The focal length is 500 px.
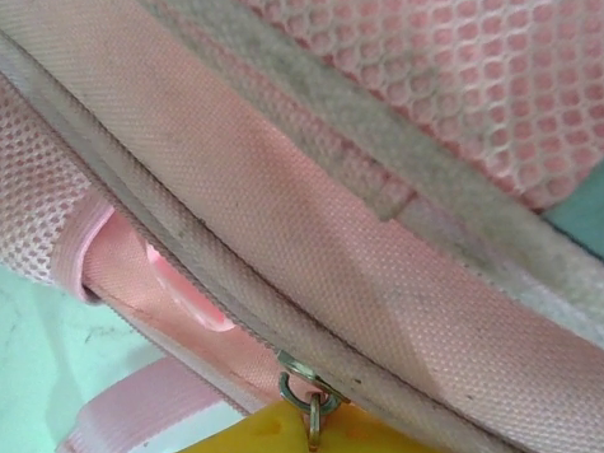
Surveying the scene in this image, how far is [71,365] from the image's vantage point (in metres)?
0.206

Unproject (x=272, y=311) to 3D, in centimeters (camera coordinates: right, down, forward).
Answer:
(-0.5, 1.4, 8.2)

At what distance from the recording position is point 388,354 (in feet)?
0.251

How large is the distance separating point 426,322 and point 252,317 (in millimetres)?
28

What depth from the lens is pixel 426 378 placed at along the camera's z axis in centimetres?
7.5

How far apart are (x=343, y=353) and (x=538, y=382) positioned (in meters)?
0.028

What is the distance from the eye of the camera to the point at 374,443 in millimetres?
74

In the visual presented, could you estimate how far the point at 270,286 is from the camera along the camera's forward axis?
0.276 feet

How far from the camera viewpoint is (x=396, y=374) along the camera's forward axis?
0.077 meters

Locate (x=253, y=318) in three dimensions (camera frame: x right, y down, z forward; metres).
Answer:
(-0.008, 0.015, 0.083)

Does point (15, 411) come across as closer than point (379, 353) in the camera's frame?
No

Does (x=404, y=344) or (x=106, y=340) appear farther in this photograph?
(x=106, y=340)

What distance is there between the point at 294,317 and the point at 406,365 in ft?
0.063

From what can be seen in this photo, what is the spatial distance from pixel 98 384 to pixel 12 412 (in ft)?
0.156

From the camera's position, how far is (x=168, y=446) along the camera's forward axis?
18.1cm

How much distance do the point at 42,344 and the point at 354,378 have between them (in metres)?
0.182

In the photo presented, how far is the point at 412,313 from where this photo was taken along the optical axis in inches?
2.96

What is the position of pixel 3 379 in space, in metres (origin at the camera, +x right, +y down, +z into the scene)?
(-0.131, 0.067, 0.217)

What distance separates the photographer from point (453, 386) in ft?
0.240

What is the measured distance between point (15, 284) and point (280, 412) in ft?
0.605
